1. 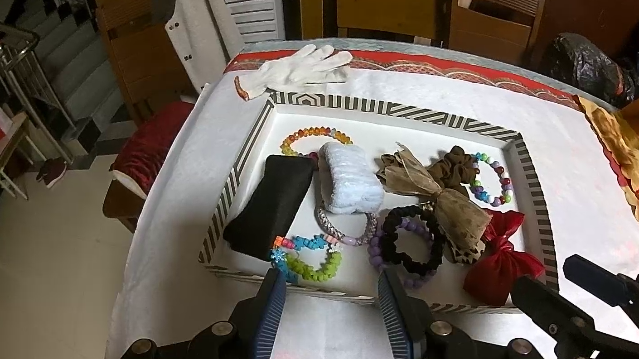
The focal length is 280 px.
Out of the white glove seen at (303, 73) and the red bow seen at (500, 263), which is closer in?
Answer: red bow
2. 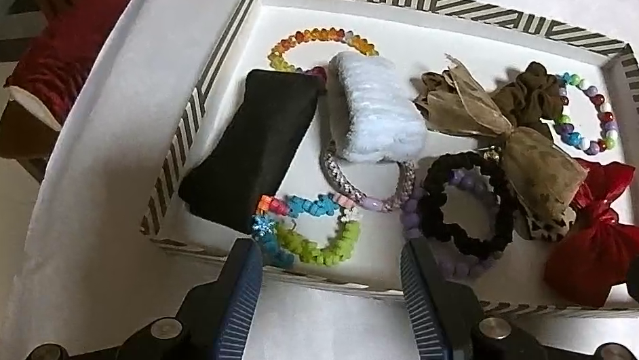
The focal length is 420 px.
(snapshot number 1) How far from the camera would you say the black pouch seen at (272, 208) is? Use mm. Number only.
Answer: 242
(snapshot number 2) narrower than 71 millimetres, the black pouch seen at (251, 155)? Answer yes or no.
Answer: yes
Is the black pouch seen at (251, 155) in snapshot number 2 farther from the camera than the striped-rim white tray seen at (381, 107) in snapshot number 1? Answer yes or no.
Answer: no
